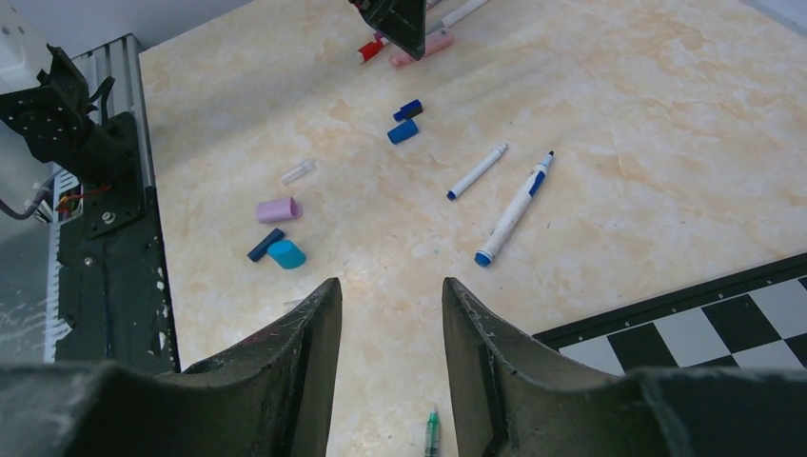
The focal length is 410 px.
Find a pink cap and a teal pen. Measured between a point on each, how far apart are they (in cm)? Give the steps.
Pink cap: at (278, 209), depth ≈ 41.9 cm
Teal pen: at (432, 426), depth ≈ 30.8 cm
Offset in the image plane ≈ 22.5 cm
Depth offset = 41.9 − 30.8 = 11.1 cm
Straight-line distance = √(offset in the image plane² + depth offset²) = √(22.5² + 11.1²) = 25.1 cm
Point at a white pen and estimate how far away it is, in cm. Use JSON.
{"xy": [494, 156], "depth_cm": 41.5}
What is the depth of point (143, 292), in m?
0.422
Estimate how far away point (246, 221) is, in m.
0.444
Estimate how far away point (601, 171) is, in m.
0.391
